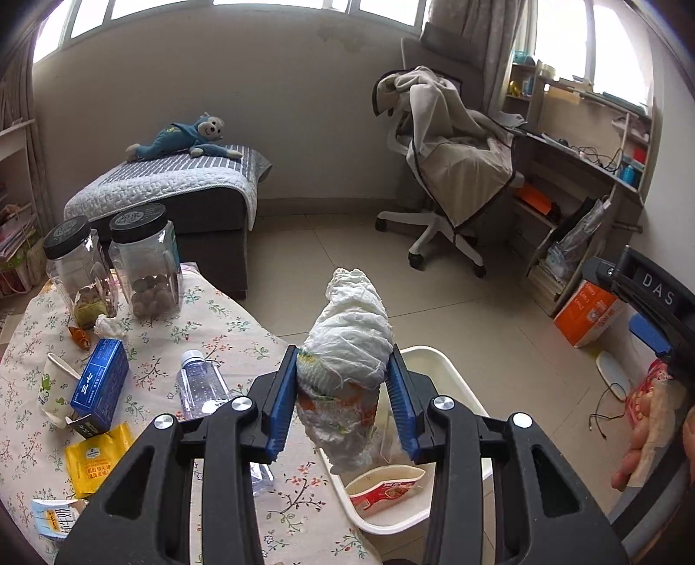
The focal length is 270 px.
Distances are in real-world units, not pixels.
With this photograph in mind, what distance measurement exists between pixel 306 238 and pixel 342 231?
18.8 centimetres

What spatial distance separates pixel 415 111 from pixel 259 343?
822mm

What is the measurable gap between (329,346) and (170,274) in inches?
13.80

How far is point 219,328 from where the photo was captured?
36.9 centimetres

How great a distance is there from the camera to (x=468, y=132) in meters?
0.852

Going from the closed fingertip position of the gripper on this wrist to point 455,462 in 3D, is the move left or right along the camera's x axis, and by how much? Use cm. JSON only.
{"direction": "right", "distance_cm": 2.8}

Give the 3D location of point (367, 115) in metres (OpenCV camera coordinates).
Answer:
(0.121, -0.832, 1.101)

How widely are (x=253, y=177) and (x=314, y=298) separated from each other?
425mm

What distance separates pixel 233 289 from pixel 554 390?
3.581ft

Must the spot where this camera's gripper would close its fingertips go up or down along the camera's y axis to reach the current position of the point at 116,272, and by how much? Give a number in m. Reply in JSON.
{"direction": "up", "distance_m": 0.057}

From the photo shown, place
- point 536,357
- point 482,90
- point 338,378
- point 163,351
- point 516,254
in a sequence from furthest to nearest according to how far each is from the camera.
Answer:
point 516,254
point 482,90
point 536,357
point 163,351
point 338,378

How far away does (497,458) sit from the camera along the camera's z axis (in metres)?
0.061

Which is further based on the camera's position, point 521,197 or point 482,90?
point 521,197

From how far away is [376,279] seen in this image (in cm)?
97.6

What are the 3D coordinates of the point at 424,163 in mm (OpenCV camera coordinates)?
(266, -404, 777)

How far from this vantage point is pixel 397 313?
0.851 meters

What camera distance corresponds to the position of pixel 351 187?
1332 mm

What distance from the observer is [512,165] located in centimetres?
81.8

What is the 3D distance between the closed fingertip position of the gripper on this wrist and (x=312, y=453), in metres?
0.190

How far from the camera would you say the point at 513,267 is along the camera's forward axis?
126.3cm

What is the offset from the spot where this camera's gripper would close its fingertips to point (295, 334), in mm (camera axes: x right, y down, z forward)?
(-129, 93, 590)

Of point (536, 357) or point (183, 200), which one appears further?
point (536, 357)

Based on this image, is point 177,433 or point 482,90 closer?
point 177,433

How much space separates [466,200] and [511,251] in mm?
919

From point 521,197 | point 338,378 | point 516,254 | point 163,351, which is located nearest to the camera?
point 338,378

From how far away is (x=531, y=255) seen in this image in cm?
134.0

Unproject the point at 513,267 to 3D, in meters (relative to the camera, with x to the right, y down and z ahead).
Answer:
(0.956, -0.115, 1.274)
